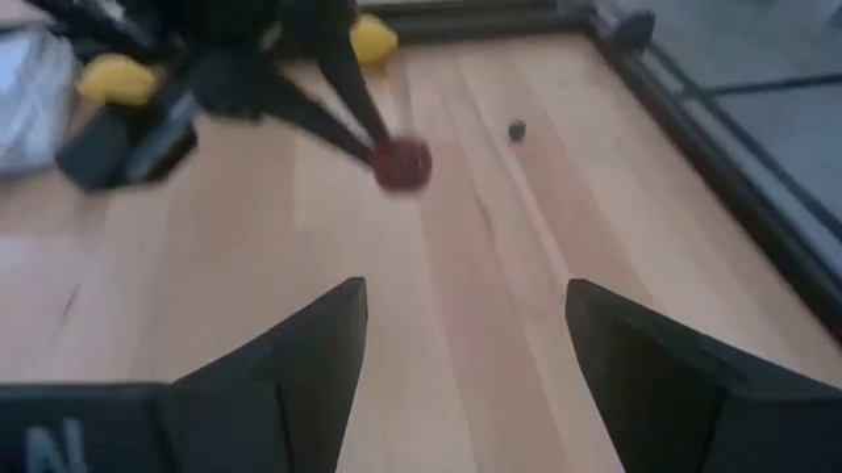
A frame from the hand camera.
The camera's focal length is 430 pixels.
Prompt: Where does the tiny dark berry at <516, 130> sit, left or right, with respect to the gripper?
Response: Right.

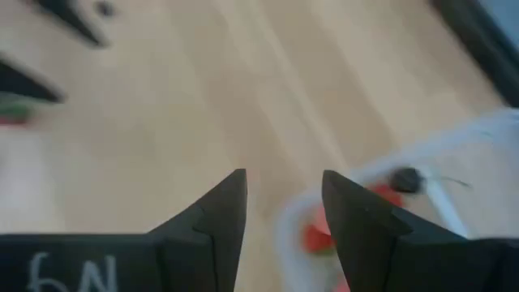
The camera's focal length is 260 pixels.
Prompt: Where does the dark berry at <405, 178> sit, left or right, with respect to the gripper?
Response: Right.

